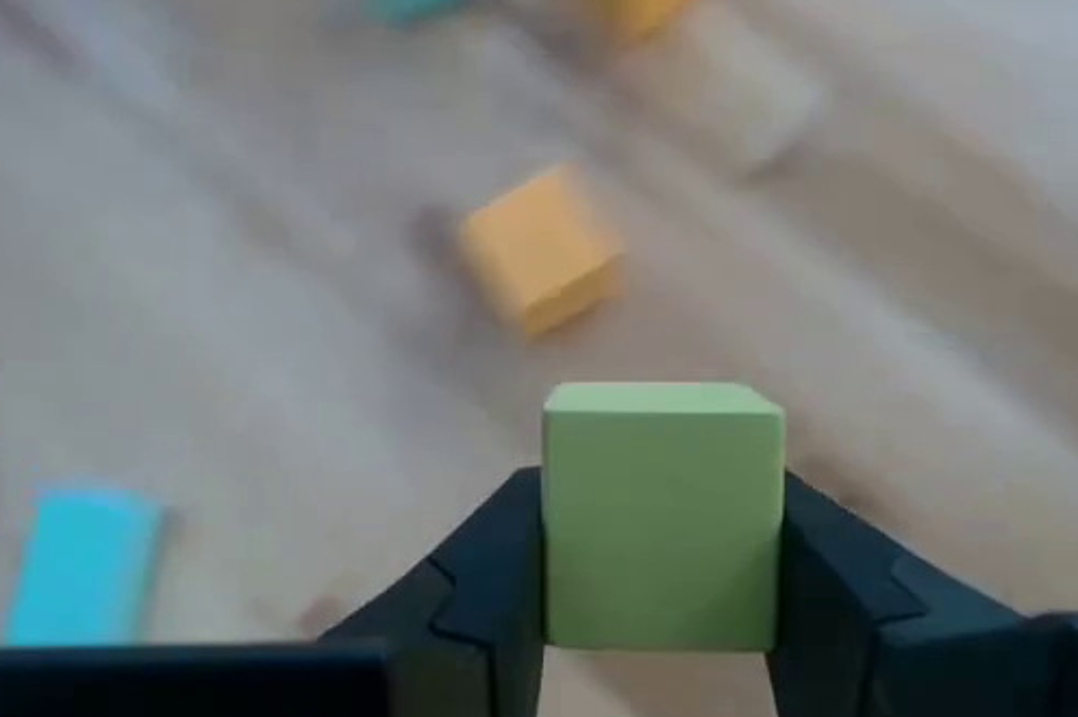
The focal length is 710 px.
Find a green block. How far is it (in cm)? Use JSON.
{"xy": [663, 450], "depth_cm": 8.7}
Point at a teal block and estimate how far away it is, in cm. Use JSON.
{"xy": [94, 535], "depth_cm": 19.4}
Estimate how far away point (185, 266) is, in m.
0.220
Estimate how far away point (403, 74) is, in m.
0.225
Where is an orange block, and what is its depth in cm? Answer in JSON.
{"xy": [540, 242], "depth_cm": 18.1}
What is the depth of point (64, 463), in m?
0.213
